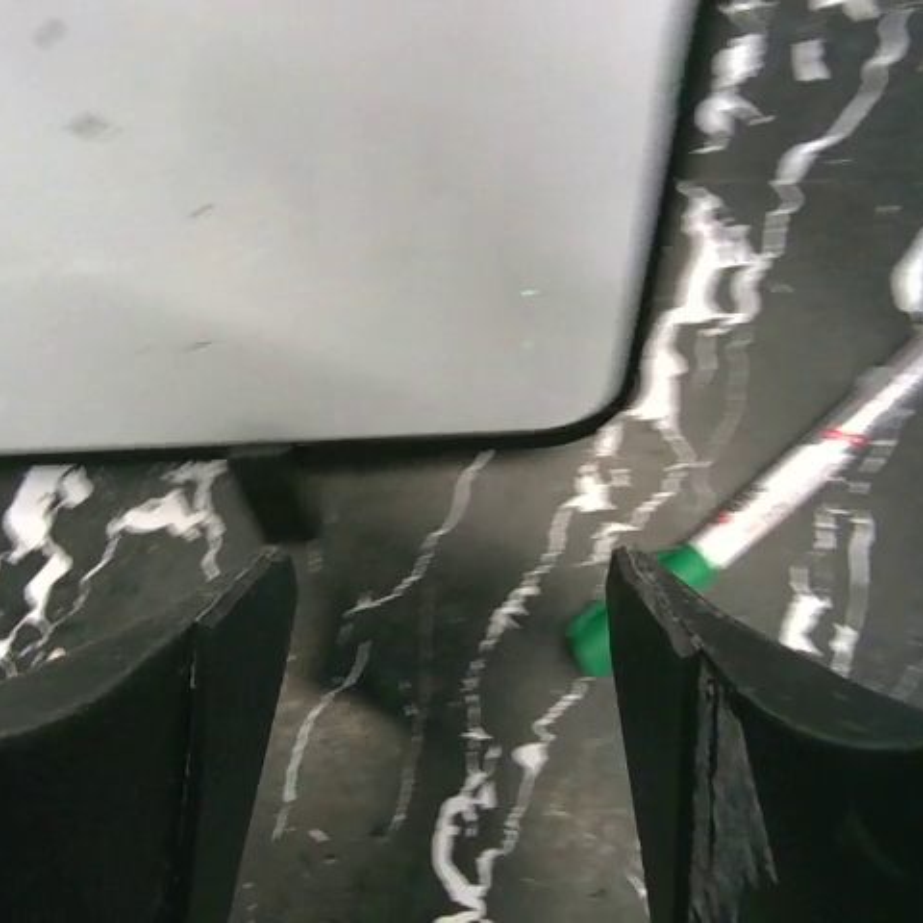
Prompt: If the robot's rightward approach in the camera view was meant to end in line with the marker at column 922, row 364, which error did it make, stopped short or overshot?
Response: stopped short

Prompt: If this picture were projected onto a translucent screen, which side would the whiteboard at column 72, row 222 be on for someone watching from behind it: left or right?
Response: right

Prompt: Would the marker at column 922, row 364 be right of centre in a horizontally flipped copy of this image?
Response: no

